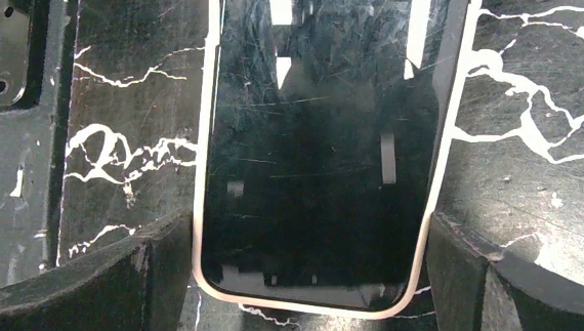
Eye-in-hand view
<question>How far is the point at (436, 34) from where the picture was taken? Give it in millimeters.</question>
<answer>122 millimeters</answer>
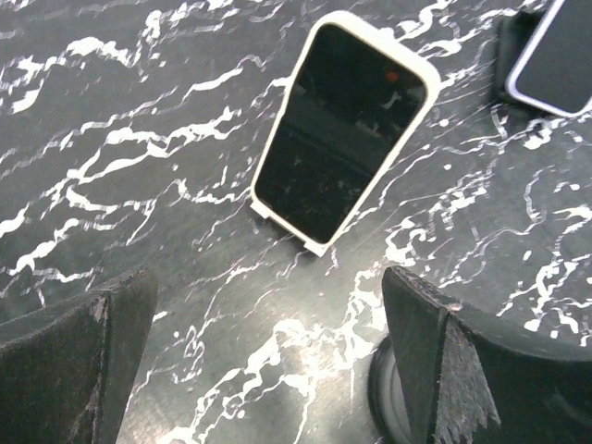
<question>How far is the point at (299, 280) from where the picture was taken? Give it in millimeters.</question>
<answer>315 millimeters</answer>
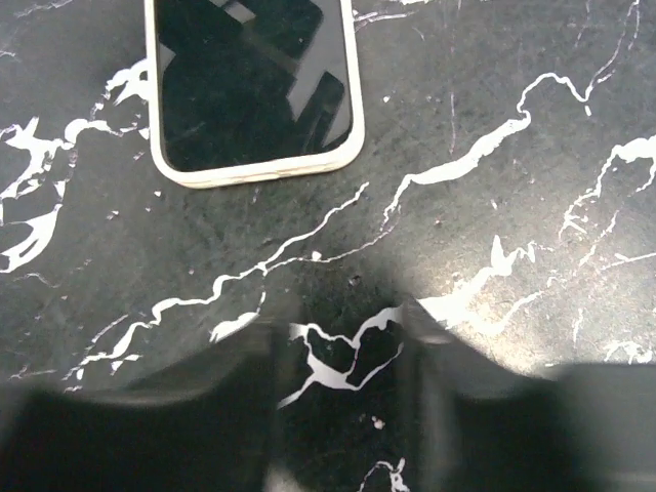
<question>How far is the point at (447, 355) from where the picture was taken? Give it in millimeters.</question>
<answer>89 millimeters</answer>
